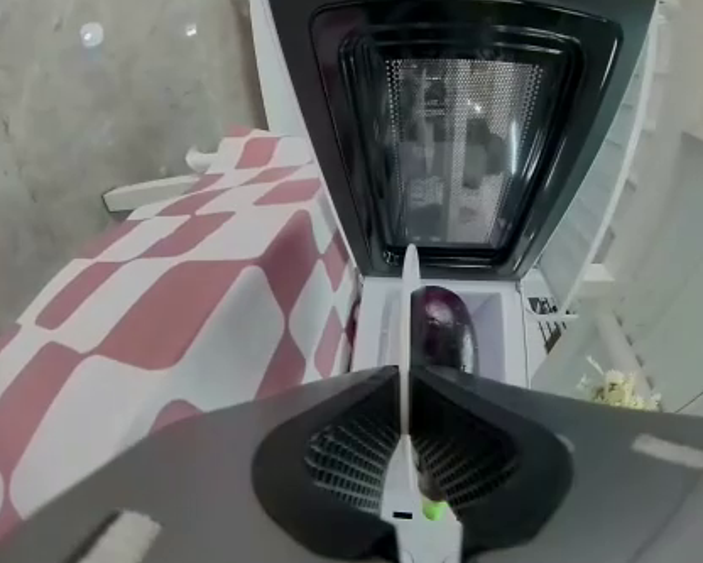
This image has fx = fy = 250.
Operator: What is the depth value of pixel 463,29 in meters?
Robot: 0.094 meters, roughly.
Operator: Please compare pixel 274,382 and pixel 558,289 and say which is nearer to the camera.
Robot: The closer one is pixel 274,382.
Operator: What is the distance between the camera and pixel 389,31 in meters?
Robot: Around 0.106 meters.
Operator: distance from camera to pixel 632,337 in meters?
Robot: Roughly 1.476 meters from the viewpoint.
Operator: Pixel 597,169 from pixel 558,289, distance in meters?
Robot: It comes to 0.862 meters.
Operator: Going by depth from the camera, is pixel 597,169 the nearer one relative to pixel 210,398?
Robot: no
